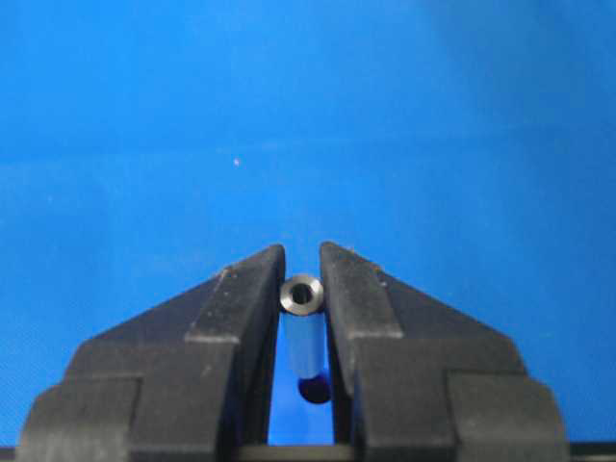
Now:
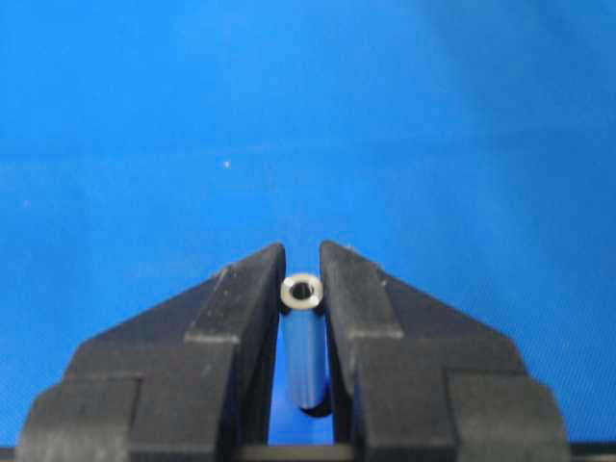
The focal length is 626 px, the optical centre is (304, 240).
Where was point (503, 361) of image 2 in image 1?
on the gripper
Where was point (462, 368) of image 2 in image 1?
on the gripper
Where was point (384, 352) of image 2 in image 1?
on the gripper
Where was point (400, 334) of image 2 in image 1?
on the gripper
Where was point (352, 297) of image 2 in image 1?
on the gripper
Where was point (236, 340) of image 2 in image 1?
on the gripper
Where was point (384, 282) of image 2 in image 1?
on the gripper
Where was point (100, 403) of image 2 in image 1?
on the gripper
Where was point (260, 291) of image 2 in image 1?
on the gripper
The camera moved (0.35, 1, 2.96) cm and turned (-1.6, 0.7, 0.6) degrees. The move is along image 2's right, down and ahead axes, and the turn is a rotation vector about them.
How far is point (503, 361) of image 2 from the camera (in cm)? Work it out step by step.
Same point in image 1: it moves with the camera, so can't triangulate
Depth ≈ 8.5 cm
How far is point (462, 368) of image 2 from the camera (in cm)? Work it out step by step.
Same point in image 1: it moves with the camera, so can't triangulate
Depth ≈ 8.4 cm
